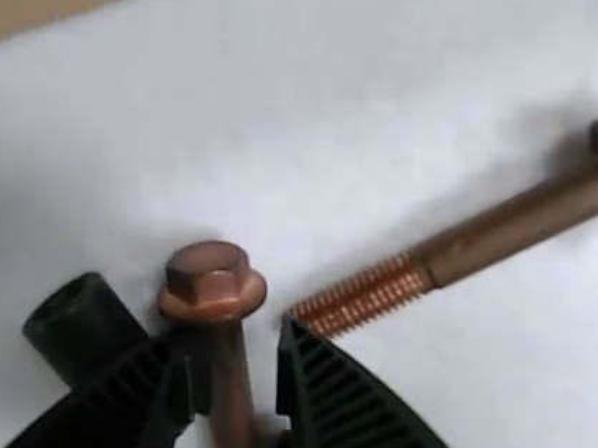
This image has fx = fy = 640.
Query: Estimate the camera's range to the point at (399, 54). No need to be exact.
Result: 12 cm
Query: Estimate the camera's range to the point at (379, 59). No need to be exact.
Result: 12 cm
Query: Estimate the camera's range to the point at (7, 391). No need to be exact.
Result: 13 cm
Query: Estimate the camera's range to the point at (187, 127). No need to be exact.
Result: 12 cm
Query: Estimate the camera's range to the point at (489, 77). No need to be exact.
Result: 12 cm
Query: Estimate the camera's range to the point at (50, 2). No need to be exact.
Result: 11 cm
